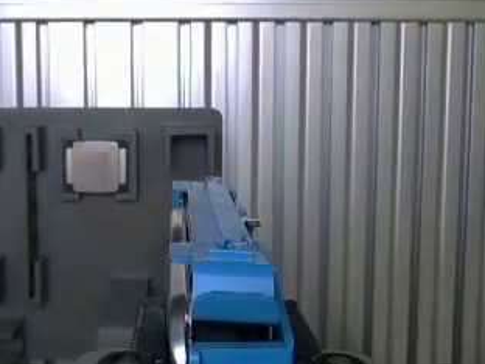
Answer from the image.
more distant of point [221, 255] / the grey tray at [34, 235] ... the grey tray at [34, 235]
more distant of point [459, 338] / point [0, 41] ... point [459, 338]
more distant of point [34, 130] / point [400, 275] ... point [400, 275]
point [142, 176] z distance from camera ... 0.50 m
point [142, 176] ↔ the grey tray at [34, 235] distance ... 0.10 m
point-to-point distance point [400, 275]–point [0, 41] ... 0.39 m
